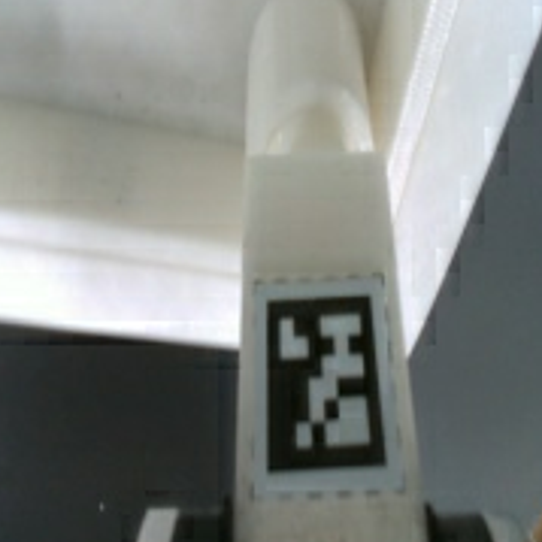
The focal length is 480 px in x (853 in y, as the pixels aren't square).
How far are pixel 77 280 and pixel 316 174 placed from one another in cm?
8.3

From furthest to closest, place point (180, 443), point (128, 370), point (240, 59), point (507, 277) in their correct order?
1. point (180, 443)
2. point (128, 370)
3. point (507, 277)
4. point (240, 59)

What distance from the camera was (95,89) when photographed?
14.3 centimetres

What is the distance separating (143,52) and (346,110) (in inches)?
2.37

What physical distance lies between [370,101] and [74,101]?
0.283 feet

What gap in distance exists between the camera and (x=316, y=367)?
77 millimetres

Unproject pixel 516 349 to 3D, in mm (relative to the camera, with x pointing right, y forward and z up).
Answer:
(112, 213, -20)

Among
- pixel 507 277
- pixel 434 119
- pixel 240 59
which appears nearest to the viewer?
pixel 434 119

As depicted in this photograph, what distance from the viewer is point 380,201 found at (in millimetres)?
85

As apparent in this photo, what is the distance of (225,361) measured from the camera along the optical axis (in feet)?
0.697

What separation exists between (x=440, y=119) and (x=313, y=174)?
0.152ft

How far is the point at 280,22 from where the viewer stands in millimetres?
123

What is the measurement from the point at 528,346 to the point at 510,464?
6.9 centimetres

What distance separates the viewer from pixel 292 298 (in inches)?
3.16

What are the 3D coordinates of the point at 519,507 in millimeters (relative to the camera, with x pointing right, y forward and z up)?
(154, 289, -82)

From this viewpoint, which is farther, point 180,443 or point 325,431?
point 180,443

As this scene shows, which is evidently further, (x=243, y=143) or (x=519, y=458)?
(x=519, y=458)

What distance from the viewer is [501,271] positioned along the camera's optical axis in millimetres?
188

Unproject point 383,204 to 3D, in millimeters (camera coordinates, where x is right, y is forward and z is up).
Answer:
(20, 85, 7)

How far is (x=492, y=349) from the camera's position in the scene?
0.696 feet

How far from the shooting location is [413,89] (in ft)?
0.368

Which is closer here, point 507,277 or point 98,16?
point 98,16

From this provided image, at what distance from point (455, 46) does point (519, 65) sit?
16 millimetres
